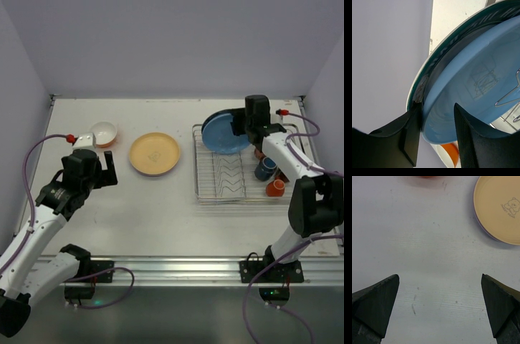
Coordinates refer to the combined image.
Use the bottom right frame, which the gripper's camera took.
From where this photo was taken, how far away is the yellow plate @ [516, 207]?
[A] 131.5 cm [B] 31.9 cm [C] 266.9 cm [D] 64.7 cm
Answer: [B]
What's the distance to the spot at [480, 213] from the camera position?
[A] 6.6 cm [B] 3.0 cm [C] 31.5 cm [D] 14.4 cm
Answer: [C]
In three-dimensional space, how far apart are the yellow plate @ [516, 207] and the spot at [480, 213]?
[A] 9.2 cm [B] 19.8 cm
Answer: [A]
